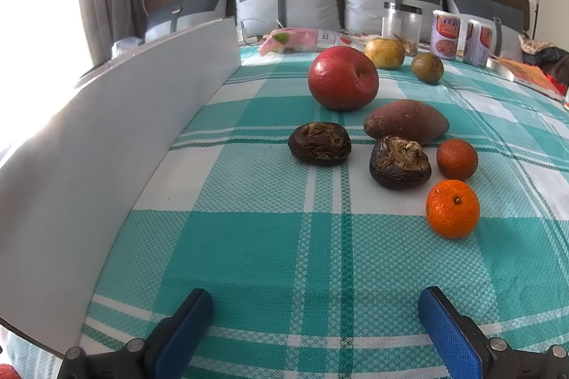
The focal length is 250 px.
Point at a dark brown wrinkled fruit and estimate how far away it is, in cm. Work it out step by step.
Location: (320, 144)
Endpoints: (288, 143), (351, 143)
Size in the image = 351 - 288 = 63 px
Physical size ~ 4.4 cm
Depth = focal length * physical size / size in the image = 250 * 4.4 / 63 = 17.5 cm
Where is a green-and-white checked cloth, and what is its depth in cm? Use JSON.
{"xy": [316, 375], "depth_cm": 9.0}
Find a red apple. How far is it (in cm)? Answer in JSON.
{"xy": [343, 79], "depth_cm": 19.7}
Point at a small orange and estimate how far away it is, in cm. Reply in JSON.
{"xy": [453, 205], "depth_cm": 11.8}
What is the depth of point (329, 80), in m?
0.20
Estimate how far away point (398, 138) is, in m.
0.15
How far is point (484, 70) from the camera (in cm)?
41.1
